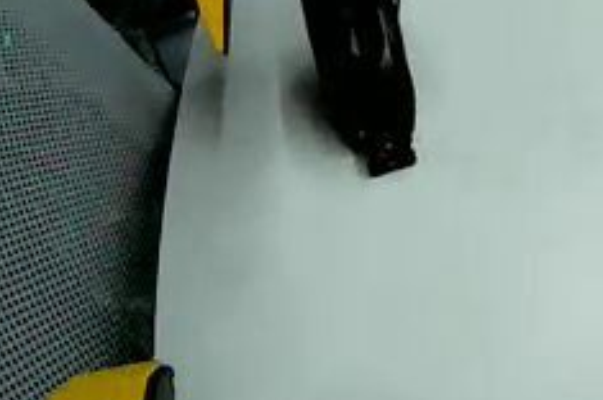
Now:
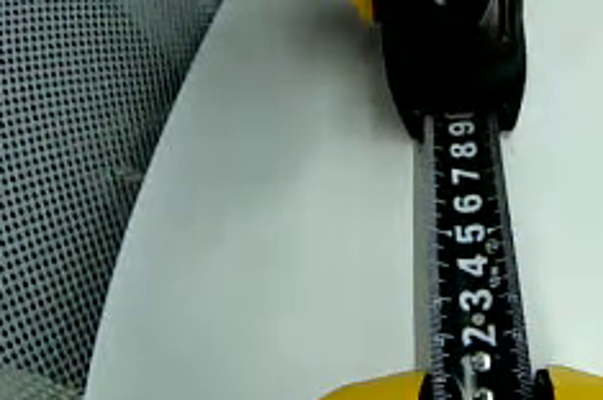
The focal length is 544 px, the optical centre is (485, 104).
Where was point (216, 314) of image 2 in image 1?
[250, 295]
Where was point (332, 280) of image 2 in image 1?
[325, 254]
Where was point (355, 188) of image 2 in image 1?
[325, 197]
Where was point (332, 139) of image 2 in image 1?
[300, 172]
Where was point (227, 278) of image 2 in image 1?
[251, 272]
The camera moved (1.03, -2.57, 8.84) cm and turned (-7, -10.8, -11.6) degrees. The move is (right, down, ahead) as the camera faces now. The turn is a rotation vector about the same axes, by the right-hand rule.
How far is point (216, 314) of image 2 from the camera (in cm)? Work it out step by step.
In image 1: (250, 295)
Lens distortion: too large to triangulate
Estimated depth ~ 14.0 cm
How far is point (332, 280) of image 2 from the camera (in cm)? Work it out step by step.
In image 1: (325, 254)
Lens distortion: too large to triangulate
Estimated depth ~ 14.9 cm
